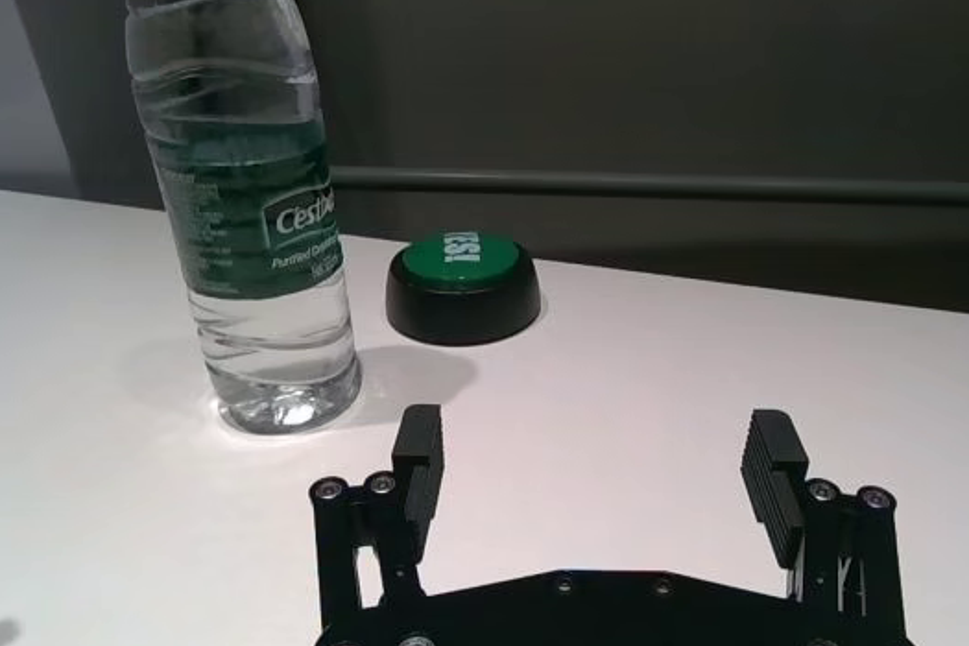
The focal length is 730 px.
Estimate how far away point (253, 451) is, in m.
0.298
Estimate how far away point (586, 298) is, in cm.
41.2
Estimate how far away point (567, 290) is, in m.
0.421
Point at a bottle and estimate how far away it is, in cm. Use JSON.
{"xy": [237, 165], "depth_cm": 24.8}
